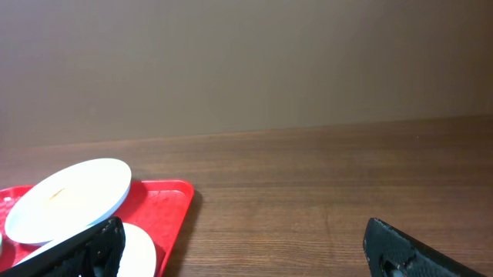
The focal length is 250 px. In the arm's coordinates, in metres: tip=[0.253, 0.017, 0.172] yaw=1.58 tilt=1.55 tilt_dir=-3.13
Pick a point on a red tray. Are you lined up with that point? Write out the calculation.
Red tray: at (166, 201)
Spot straight below the gripper: below the picture
Offset right in the picture ≈ -0.146 m
Offset up in the picture ≈ 0.246 m
Picture right, in the arm's axes = (cos(yaw), sin(yaw)) = (cos(1.58), sin(1.58)) = (-0.009, 1.000)
Picture up, in the arm's axes = (-sin(yaw), cos(yaw)) = (-1.000, -0.009)
Move = offset right × picture right + offset up × picture up = -0.146 × (-0.009, 1.000) + 0.246 × (-1.000, -0.009) = (-0.245, -0.148) m
Target = tip + move = (0.253, 0.017) + (-0.245, -0.148) = (0.008, -0.131) m
Length of the move = √((-0.245)² + (-0.148)²) = 0.286 m
Lined up (within 0.02 m)? 0.286 ≥ 0.02, so no
